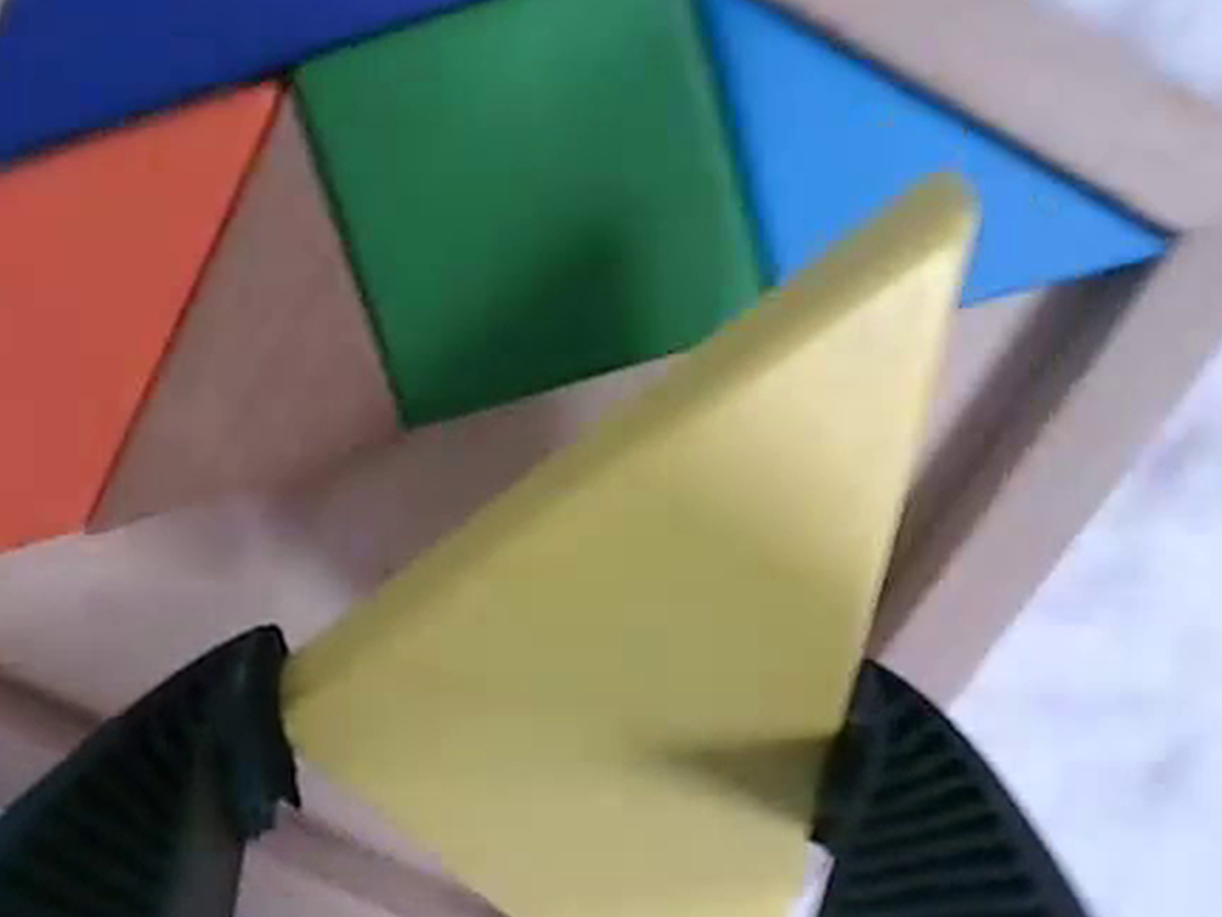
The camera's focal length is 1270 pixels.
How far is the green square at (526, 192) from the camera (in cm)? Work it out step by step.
True size ≈ 3.5 cm
Endpoints: (351, 250), (725, 128)
Apparent size = √((725 - 351)² + (250 - 128)²) = 393 px
Depth = focal length · true size / apparent size = 1270 · 3.5 / 393 = 11.3 cm
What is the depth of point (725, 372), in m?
0.095
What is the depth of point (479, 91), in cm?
11.4
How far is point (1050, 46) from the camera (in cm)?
11.4
